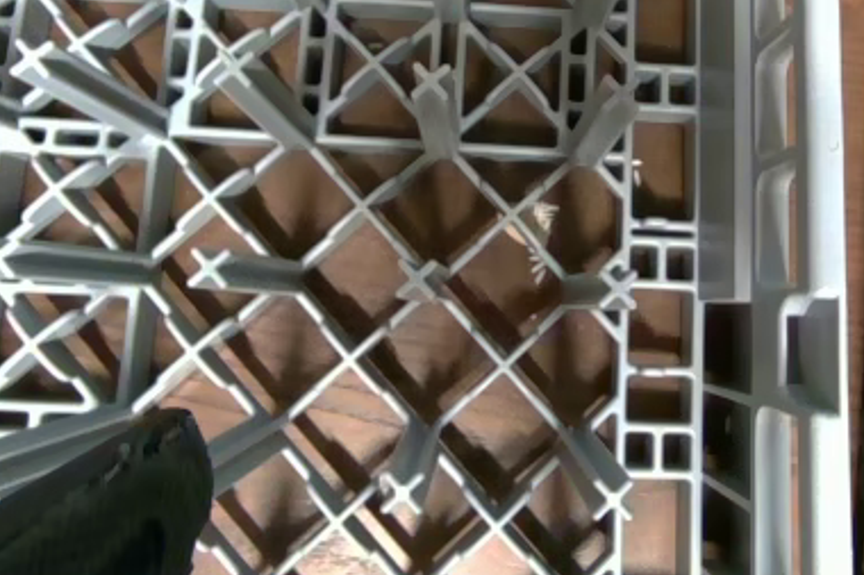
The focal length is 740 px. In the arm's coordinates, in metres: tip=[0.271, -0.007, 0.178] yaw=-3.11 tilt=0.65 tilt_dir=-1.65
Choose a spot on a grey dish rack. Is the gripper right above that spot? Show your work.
Grey dish rack: at (369, 114)
Spot straight below the gripper: (485, 367)
Gap right in the image ≈ -0.047 m
Gap up in the image ≈ 0.095 m
Image right, in the arm's axes = (cos(yaw), sin(yaw)) = (cos(-3.11), sin(-3.11)) = (-1.000, -0.032)
Image up, in the arm's axes = (-sin(yaw), cos(yaw)) = (0.032, -1.000)
Move = gap right · image right + gap up · image up = -0.047 · (-1.000, -0.032) + 0.095 · (0.032, -1.000) = (0.050, -0.093) m
New position = tip + move = (0.271, -0.007) + (0.050, -0.093) = (0.321, -0.100) m
Distance to move = √(0.050² + (-0.093)²) = 0.106 m
Lined up (within 0.02 m)? 0.106 ≥ 0.02, so no
